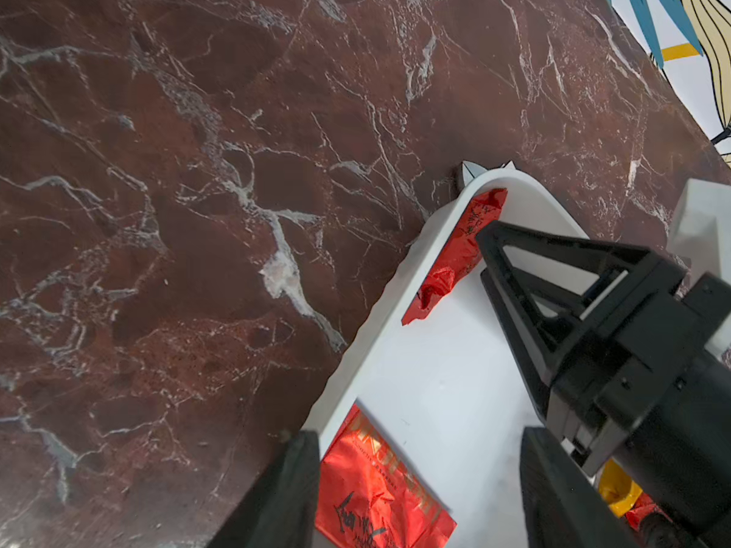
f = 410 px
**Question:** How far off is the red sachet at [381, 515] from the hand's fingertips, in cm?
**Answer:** 17.1 cm.

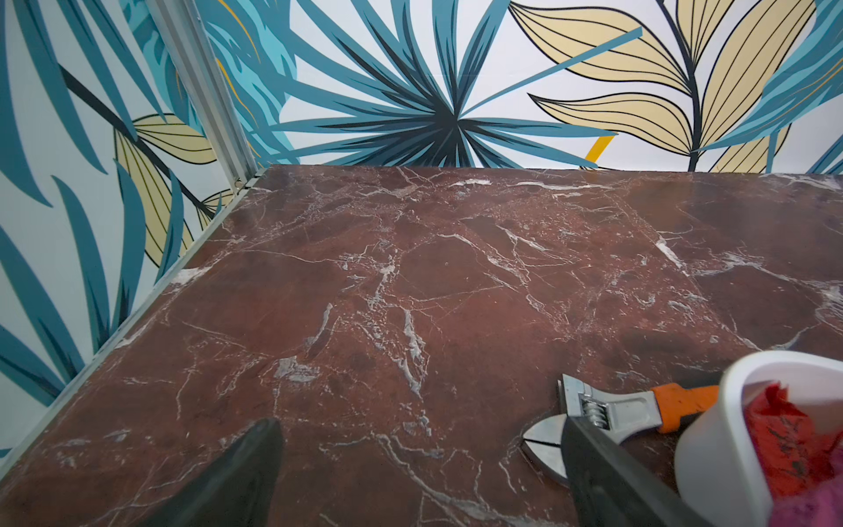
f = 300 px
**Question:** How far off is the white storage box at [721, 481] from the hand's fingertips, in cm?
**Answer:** 12.9 cm.

